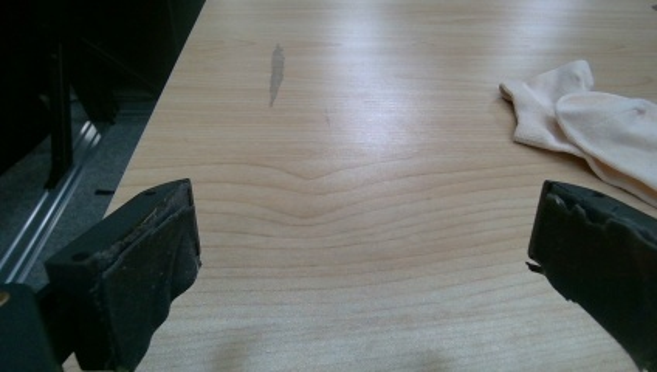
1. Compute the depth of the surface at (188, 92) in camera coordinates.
Approx. 21.9 cm
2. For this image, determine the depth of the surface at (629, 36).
Approx. 33.9 cm
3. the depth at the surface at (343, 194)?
Approx. 16.4 cm
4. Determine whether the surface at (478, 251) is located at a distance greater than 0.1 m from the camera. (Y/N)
Y
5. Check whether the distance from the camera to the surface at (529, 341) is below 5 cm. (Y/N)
N
